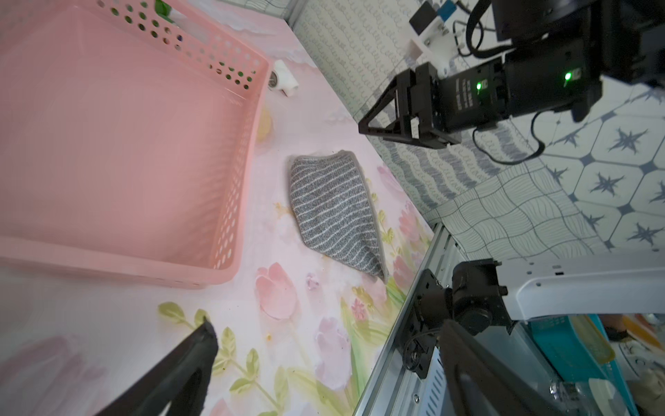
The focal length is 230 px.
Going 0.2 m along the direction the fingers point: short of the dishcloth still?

yes

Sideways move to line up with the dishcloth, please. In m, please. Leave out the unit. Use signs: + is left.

-0.004

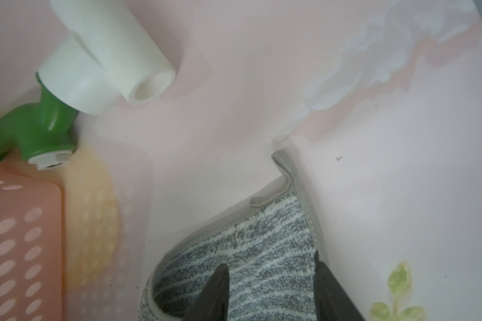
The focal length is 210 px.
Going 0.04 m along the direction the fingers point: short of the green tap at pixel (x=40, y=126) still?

yes

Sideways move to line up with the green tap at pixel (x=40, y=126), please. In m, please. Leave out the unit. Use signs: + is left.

+0.160

